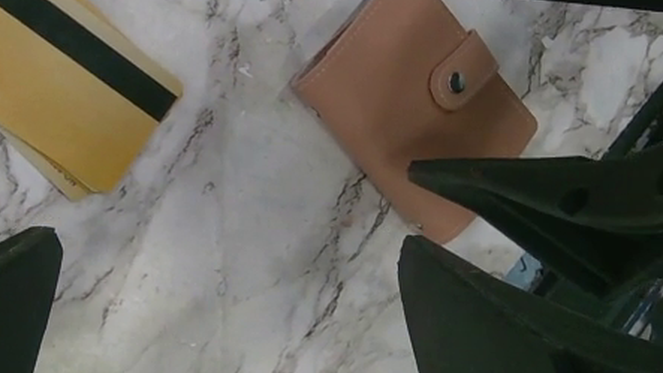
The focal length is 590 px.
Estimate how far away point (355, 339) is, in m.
0.279
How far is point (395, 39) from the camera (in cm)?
24.8
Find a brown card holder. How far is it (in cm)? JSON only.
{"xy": [404, 86], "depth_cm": 25.1}
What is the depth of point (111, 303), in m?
0.239
